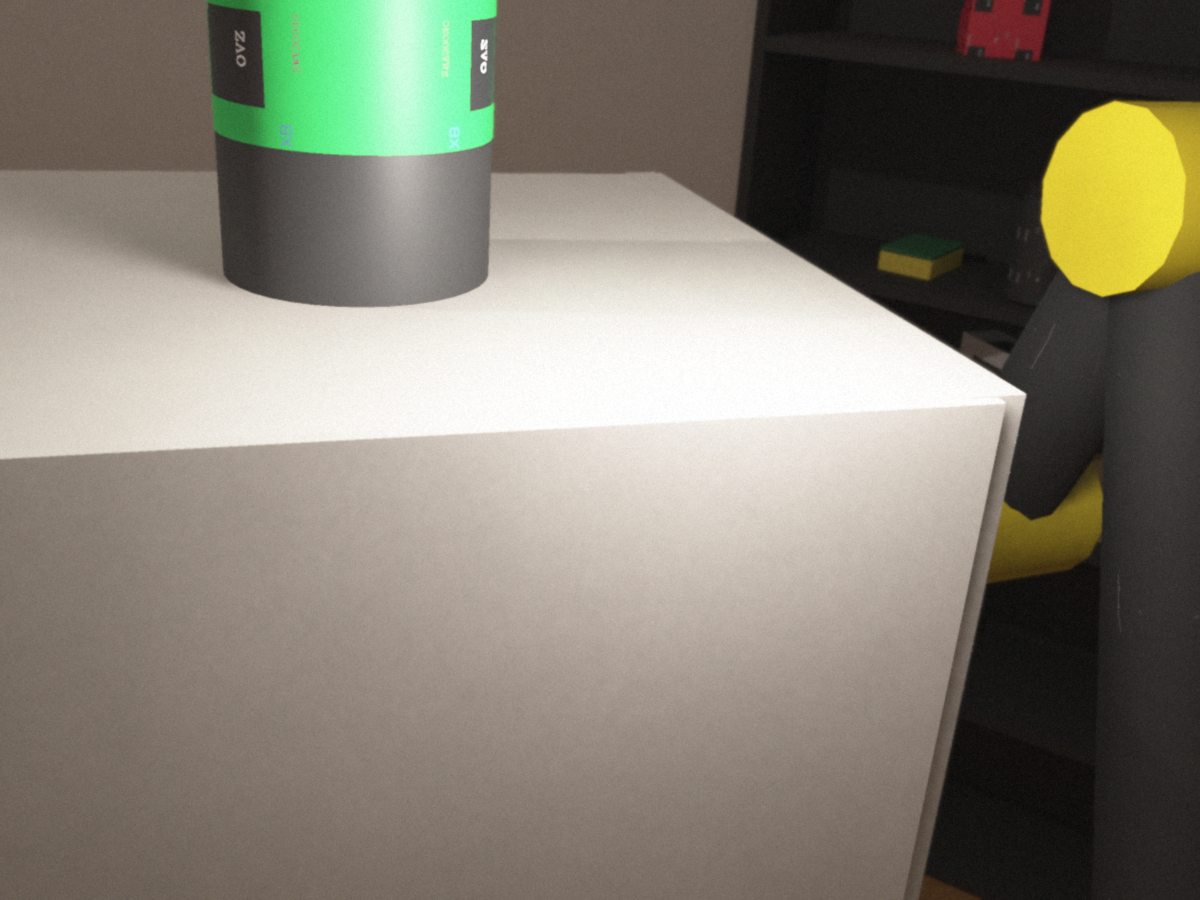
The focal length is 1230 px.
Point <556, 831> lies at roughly 30.1 centimeters from the camera.
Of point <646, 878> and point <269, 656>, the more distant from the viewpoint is point <646, 878>.
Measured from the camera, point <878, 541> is 29.4 centimeters away.
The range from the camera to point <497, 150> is 307.5 centimeters.
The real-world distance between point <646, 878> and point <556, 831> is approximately 3.2 centimeters.
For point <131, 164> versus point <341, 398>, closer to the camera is point <341, 398>.
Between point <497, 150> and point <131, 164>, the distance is 87.0 centimeters.
